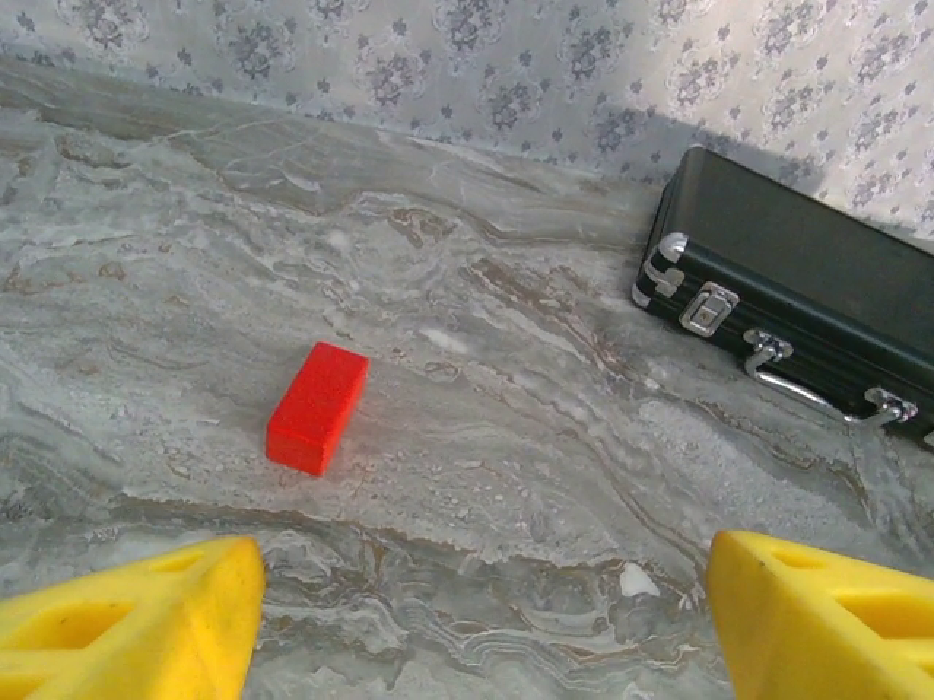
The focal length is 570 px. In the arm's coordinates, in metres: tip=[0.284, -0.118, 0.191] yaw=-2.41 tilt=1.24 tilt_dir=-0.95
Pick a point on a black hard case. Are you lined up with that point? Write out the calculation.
Black hard case: pixel (817, 292)
Spot straight below the gripper: below the image
Offset right in the image ~ 0.278 m
Offset up in the image ~ 0.273 m
Image right, in the arm's axes = (cos(yaw), sin(yaw)) = (cos(-2.41), sin(-2.41)) = (-0.744, -0.668)
Image up, in the arm's axes = (-sin(yaw), cos(yaw)) = (0.668, -0.744)
Move = offset right * image right + offset up * image up = 0.278 * (-0.744, -0.668) + 0.273 * (0.668, -0.744) = (-0.024, -0.389) m
Goal = tip + move = (0.284, -0.118) + (-0.024, -0.389) = (0.260, -0.507) m
Distance to move = sqrt((-0.024)**2 + (-0.389)**2) = 0.390 m
Lined up (within 0.02 m)? 0.390 >= 0.02, so no
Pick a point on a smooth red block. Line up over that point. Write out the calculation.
Smooth red block: pixel (317, 407)
Spot straight below the gripper: below the image
Offset right in the image ~ -0.039 m
Offset up in the image ~ 0.133 m
Image right, in the arm's axes = (cos(yaw), sin(yaw)) = (cos(-2.41), sin(-2.41)) = (-0.744, -0.668)
Image up, in the arm's axes = (-sin(yaw), cos(yaw)) = (0.668, -0.744)
Move = offset right * image right + offset up * image up = -0.039 * (-0.744, -0.668) + 0.133 * (0.668, -0.744) = (0.118, -0.073) m
Goal = tip + move = (0.284, -0.118) + (0.118, -0.073) = (0.402, -0.191) m
Distance to move = sqrt(0.118**2 + (-0.073)**2) = 0.139 m
Already lined up (within 0.02 m)? 0.139 >= 0.02, so no
